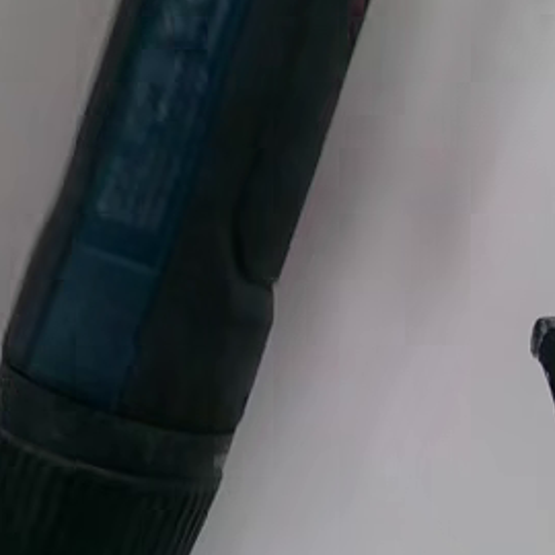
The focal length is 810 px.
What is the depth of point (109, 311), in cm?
10.9
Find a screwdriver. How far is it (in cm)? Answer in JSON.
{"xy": [190, 128], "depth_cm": 10.6}
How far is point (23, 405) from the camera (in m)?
0.111
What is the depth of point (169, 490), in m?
0.113
